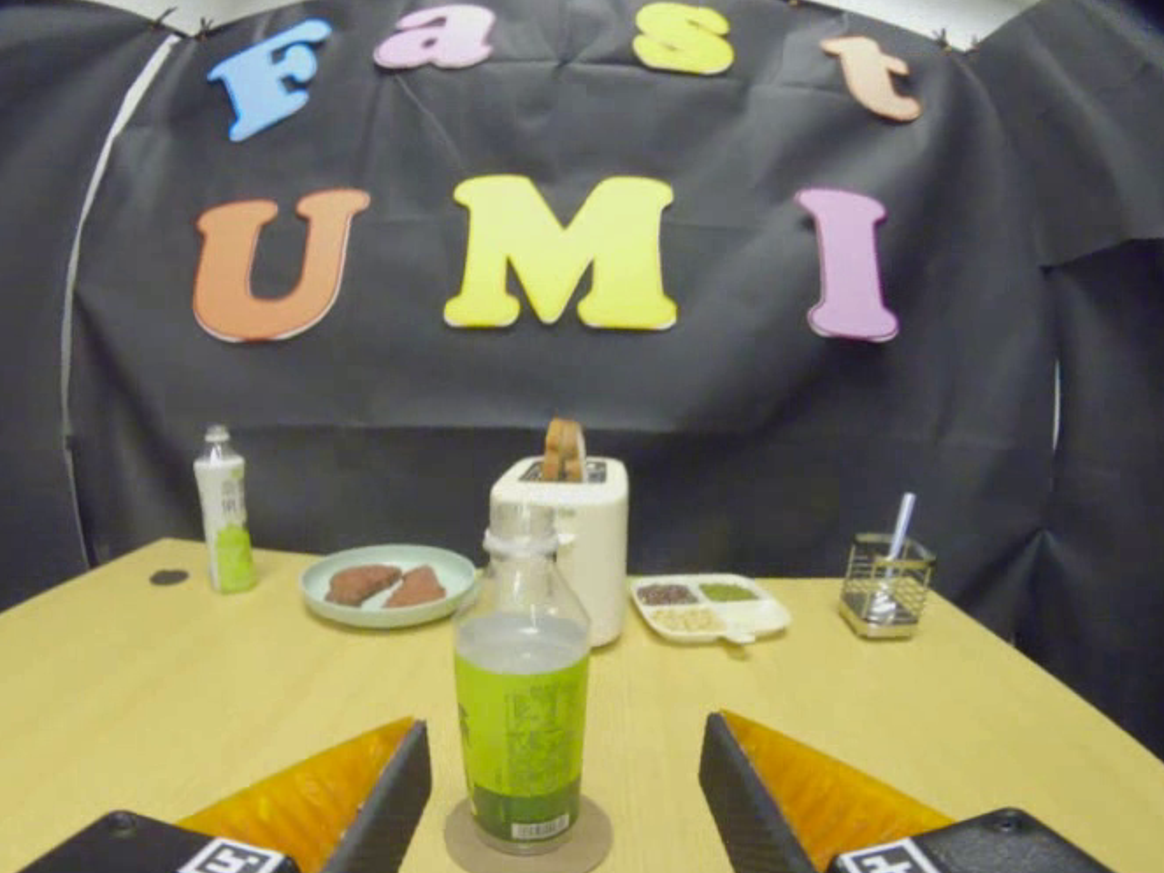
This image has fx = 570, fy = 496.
To reach the horizontal middle of the picture, the plate seen at (406, 555) must slide right.
Horizontal move in the image needed to bring the plate seen at (406, 555) to the white toaster: right.
From the round brown coaster seen at (553, 866), the spot where the white toaster seen at (585, 503) is lies, in the camera's frame, 2 centimetres right, 22 centimetres up and 25 centimetres forward.
